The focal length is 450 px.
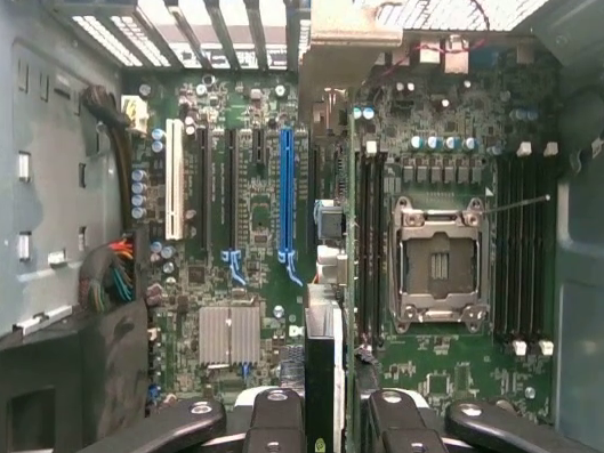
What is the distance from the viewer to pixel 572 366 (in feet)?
1.061

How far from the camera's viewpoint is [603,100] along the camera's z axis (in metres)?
0.286

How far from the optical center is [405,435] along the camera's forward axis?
3.49 inches

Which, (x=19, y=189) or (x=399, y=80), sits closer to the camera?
(x=19, y=189)

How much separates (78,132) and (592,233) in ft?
1.120

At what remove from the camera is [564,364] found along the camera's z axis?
0.332 meters

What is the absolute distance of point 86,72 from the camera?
27.6 centimetres

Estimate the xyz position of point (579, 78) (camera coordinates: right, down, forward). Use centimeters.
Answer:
(19.4, -10.4, 30.8)

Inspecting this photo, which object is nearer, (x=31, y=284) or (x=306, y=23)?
(x=31, y=284)

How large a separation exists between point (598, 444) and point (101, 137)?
388 millimetres

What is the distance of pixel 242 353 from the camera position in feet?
1.095

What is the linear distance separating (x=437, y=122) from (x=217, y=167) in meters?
0.168

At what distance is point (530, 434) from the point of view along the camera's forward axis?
0.091 metres

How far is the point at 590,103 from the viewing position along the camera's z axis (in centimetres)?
29.9

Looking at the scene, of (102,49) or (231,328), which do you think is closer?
(102,49)

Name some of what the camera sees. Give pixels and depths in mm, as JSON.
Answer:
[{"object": "CPU socket", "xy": [439, 263], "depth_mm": 338}, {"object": "motherboard", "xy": [248, 114], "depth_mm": 334}, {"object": "finned heat sink", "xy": [227, 333], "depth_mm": 333}, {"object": "gpu", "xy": [324, 377], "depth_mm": 123}]

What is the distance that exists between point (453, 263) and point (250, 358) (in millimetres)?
168

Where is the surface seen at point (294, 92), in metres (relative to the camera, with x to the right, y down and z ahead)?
(-0.006, -0.099, 0.333)
